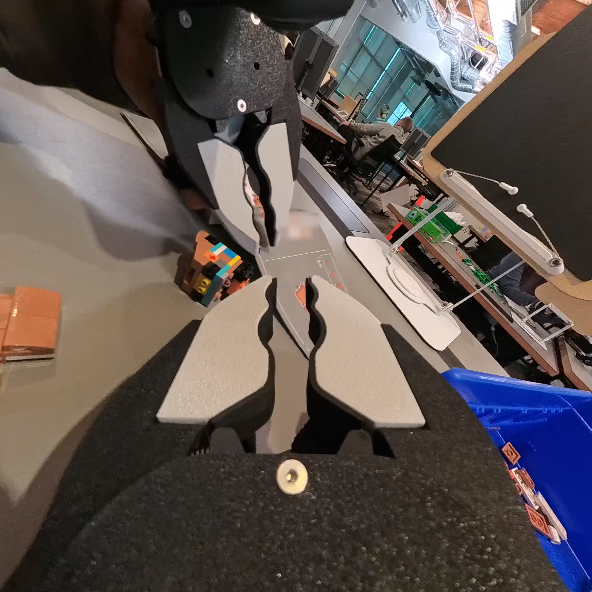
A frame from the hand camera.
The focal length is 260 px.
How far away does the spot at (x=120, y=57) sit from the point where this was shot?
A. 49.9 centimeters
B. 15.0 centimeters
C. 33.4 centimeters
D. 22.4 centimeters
B.
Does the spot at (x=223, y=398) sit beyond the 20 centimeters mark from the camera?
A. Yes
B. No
B.
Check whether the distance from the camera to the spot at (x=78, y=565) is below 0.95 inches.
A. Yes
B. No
B.
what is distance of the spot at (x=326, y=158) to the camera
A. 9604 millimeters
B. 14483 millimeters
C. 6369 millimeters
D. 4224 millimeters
D.
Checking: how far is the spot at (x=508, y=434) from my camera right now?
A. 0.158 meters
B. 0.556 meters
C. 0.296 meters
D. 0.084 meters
C.
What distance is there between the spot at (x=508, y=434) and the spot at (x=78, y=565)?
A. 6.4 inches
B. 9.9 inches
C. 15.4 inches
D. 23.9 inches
C.
